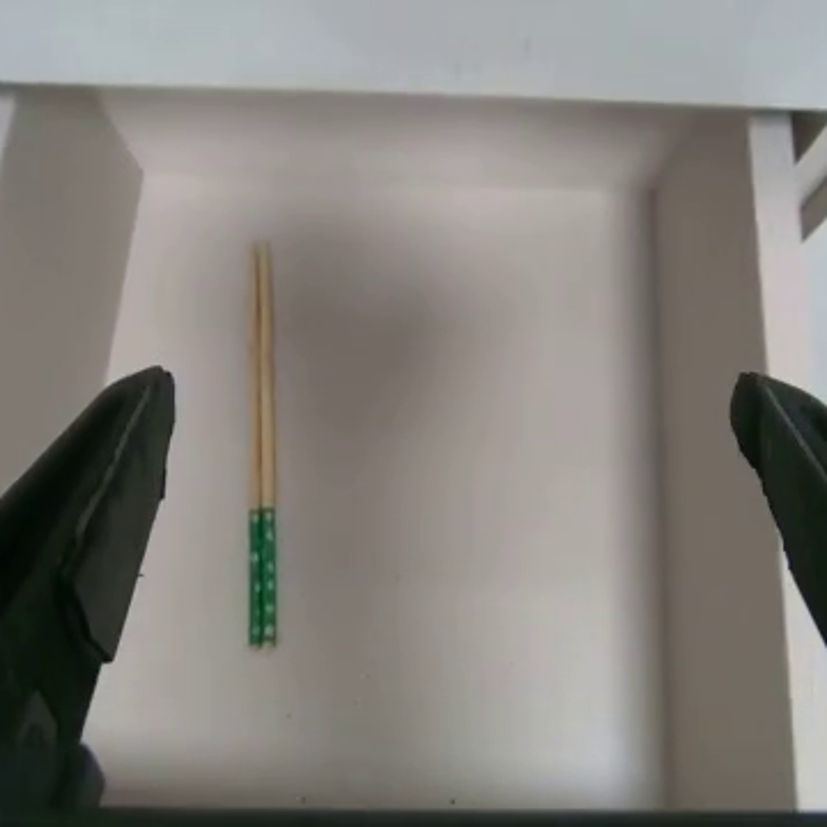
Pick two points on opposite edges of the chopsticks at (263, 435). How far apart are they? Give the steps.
Physical size ≈ 21.9 cm
Opposite edges: (263, 244), (263, 646)
Size in pixels = 646 - 244 = 402 px
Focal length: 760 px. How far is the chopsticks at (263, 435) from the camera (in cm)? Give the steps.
Depth = focal length · physical size / size in pixels = 760 · 21.9 / 402 = 41.4 cm
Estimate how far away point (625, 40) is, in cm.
23.4
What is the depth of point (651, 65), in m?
0.24
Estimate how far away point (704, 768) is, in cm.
31.3
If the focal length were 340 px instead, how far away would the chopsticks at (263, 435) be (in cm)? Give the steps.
Depth = focal length · physical size / size in pixels = 340 · 21.9 / 402 = 18.5 cm
